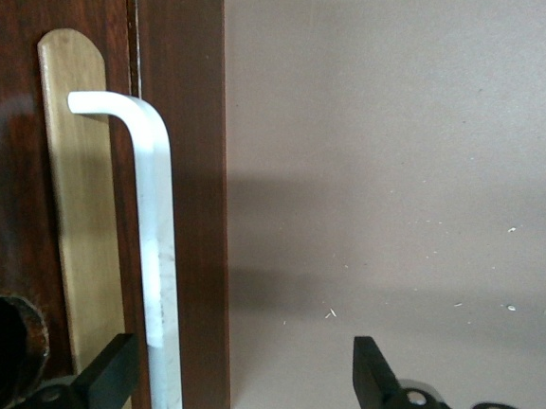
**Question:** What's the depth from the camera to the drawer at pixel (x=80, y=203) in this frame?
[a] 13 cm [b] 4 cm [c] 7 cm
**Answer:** [a]

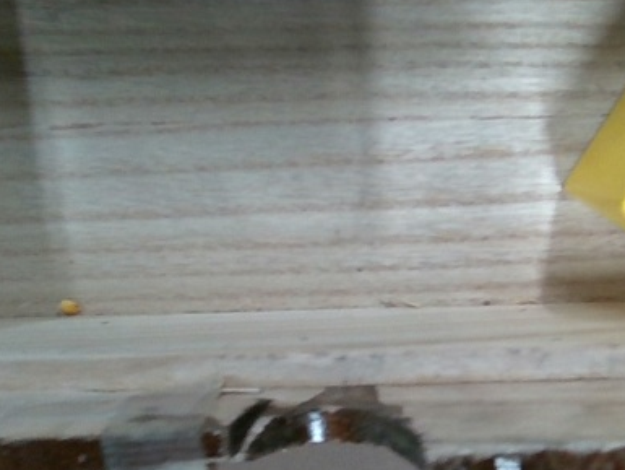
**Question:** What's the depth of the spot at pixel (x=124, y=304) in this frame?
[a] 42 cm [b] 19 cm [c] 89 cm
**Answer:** [b]

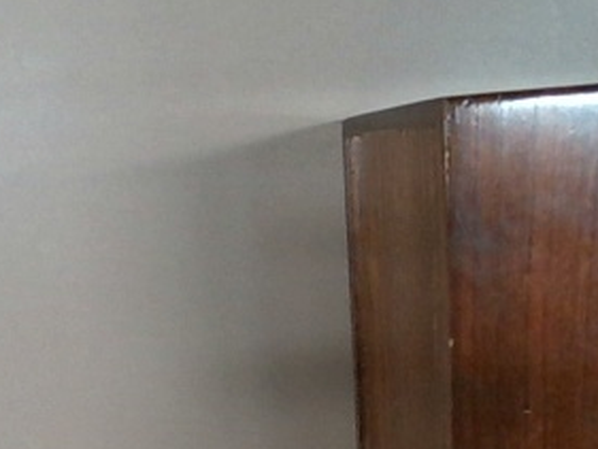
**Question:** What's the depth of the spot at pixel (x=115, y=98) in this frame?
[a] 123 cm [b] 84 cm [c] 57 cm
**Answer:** [c]

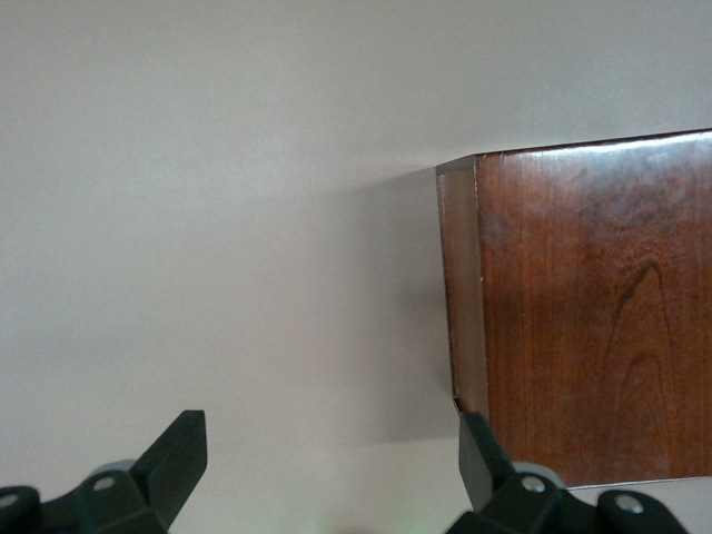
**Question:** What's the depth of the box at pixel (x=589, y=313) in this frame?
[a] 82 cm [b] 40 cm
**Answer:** [b]

